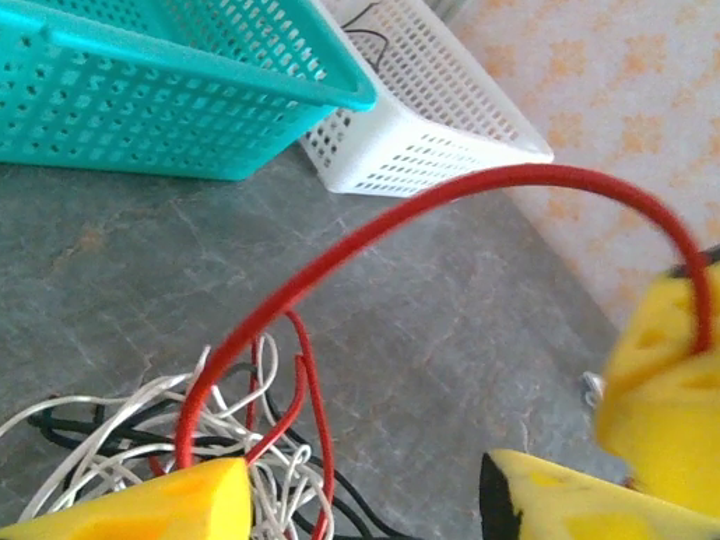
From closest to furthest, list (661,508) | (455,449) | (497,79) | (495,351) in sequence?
(661,508)
(455,449)
(495,351)
(497,79)

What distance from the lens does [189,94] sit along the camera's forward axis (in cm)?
26.8

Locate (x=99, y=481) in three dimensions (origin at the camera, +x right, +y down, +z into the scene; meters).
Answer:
(-0.095, 0.078, 0.199)

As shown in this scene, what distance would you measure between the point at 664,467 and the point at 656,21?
2.353ft

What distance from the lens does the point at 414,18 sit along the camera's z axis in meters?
0.641

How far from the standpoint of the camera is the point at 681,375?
0.087 meters

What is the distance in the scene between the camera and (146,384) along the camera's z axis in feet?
0.797

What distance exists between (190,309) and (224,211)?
0.291ft

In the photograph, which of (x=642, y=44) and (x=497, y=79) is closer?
(x=642, y=44)

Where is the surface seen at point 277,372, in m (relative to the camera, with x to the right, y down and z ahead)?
(-0.044, 0.055, 0.294)

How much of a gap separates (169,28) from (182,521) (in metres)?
0.463

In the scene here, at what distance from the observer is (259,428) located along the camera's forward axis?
0.262m

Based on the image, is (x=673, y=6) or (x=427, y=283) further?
(x=673, y=6)

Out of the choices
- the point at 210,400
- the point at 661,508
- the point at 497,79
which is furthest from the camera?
the point at 497,79

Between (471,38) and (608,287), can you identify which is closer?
(608,287)

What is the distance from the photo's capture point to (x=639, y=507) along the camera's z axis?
68 mm

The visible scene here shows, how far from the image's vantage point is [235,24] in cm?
40.9

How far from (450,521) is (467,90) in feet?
1.506

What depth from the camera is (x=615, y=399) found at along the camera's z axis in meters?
0.090

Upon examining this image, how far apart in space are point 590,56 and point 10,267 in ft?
2.283

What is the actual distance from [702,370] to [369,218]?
0.381 metres

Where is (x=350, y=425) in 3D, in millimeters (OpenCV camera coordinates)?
(-5, 85, 300)

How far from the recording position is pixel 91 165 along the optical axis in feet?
0.967
